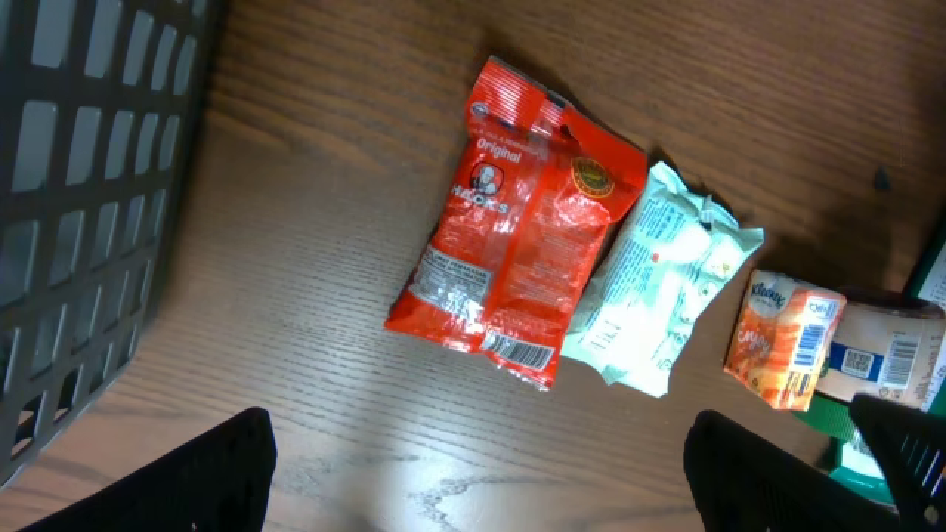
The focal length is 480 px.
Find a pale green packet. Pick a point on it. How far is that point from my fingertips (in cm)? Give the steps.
Where the fingertips would meet: pixel (471, 436), depth ≈ 9.5 cm
Pale green packet: pixel (677, 256), depth ≈ 28.4 cm
Forward = object depth - fingertip depth = 28.4 - 9.5 = 18.9 cm
Right of the fingertips ≈ 12.1 cm
Down from the fingertips ≈ -4.0 cm
Total distance = √(forward² + right² + down²) = √(18.9² + 12.1² + (-4.0)²) = 22.8 cm
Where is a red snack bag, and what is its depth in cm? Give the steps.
Position in the image: (550, 179)
Edge pixels: (476, 351), (570, 105)
Size in the image = √((570 - 476)² + (351 - 105)²) = 263 px
Real size ≈ 15.0 cm
Distance = focal length · real size / size in the image = 480 · 15.0 / 263 = 27.4 cm
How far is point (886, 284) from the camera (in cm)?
32.7
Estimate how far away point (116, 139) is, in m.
0.177
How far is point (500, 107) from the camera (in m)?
0.259
